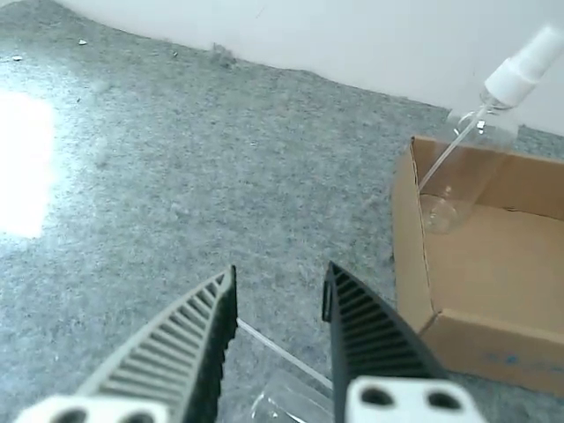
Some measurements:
**Question:** What distance separates pixel (54, 100) from the camera? Give it in cm. Return JSON.
**Answer:** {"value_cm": 43.8}

**Question:** Taking 20 centimetres as the threshold, is pixel (394, 318) beyond it from the camera? Return JSON.
**Answer:** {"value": false}

**Question:** Which is nearest the camera out of pixel (423, 163) and pixel (356, 315)? Return JSON.
**Answer:** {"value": "pixel (356, 315)"}

**Question:** Which is closer: pixel (490, 123), pixel (365, 201)? Return JSON.
**Answer:** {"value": "pixel (490, 123)"}

**Question:** What distance separates pixel (359, 257) from pixel (394, 318)? Give it in cm. Return JSON.
**Answer:** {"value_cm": 25.1}

